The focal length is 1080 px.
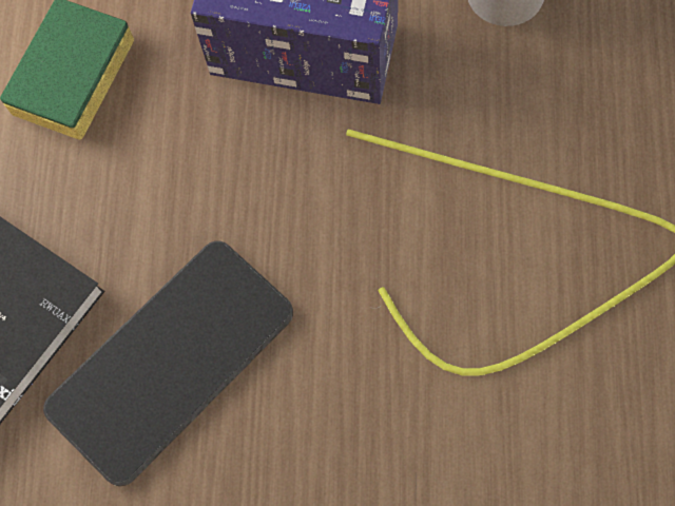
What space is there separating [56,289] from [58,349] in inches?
1.56

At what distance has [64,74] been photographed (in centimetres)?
75.1

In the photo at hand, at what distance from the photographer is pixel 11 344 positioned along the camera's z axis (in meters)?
0.70

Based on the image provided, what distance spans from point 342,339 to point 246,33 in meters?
0.21

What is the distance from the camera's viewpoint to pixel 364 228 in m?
0.73

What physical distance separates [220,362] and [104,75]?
0.22 meters

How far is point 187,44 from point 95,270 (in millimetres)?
179

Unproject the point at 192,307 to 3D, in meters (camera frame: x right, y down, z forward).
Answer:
(-0.095, 0.036, 0.710)

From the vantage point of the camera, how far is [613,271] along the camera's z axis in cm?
71.4

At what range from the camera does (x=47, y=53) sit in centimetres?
75.6

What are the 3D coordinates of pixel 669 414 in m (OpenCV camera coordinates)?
(0.212, 0.103, 0.681)

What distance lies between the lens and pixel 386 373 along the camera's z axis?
2.290 ft

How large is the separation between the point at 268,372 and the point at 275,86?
0.21m

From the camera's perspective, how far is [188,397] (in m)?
0.69

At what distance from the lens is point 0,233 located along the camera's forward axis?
2.368ft

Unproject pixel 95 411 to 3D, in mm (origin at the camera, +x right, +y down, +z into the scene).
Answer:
(-153, 101, 690)

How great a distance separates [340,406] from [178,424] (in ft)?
0.34

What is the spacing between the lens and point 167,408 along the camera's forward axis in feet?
2.26
